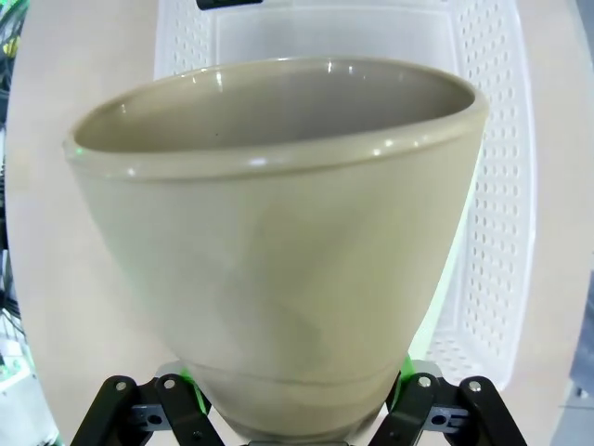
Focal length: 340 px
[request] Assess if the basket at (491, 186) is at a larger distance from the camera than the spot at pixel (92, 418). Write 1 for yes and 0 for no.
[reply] 1
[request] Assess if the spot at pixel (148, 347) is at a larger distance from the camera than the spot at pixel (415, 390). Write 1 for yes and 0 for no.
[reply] 1
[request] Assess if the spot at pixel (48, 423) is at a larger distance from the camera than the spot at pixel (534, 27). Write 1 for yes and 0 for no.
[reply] 1
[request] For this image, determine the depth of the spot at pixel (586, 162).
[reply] 8.7 in
